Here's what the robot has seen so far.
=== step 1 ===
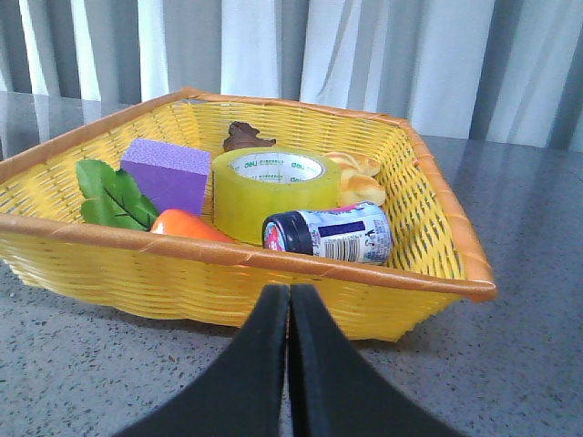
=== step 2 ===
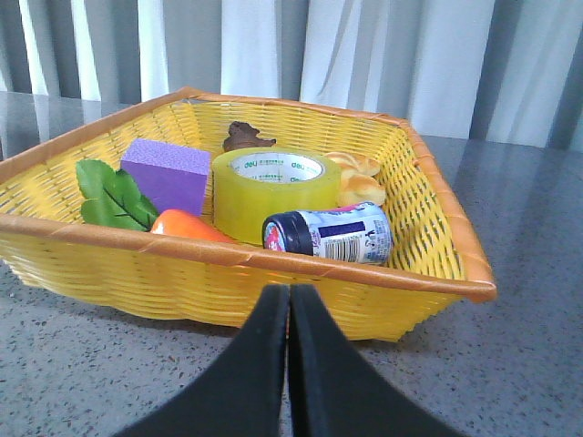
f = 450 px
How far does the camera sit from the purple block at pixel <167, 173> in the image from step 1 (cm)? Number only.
31.9
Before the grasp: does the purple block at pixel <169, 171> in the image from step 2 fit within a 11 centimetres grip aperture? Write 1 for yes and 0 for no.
1
